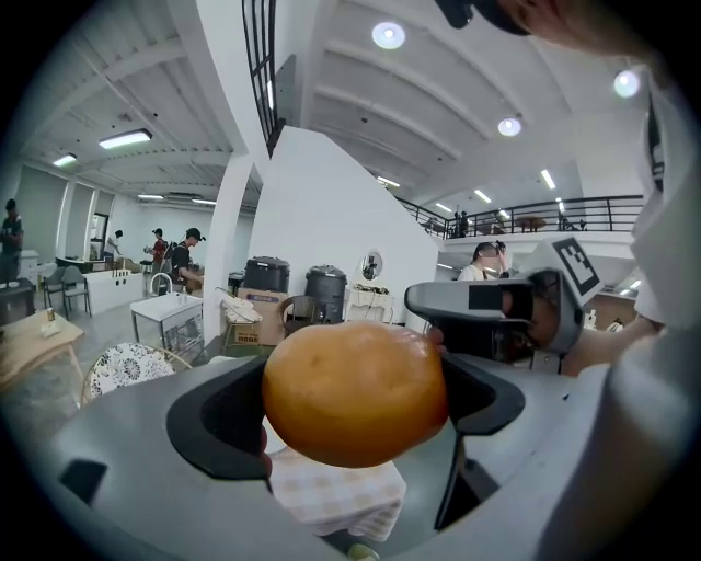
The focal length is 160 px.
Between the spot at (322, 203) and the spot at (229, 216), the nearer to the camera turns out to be the spot at (229, 216).
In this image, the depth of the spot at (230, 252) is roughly 1.71 m.
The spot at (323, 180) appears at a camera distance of 2.62 m.
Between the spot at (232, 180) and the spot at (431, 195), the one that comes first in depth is the spot at (232, 180).
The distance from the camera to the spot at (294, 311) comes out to 1.87 m.
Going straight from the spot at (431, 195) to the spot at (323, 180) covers 5.84 m.
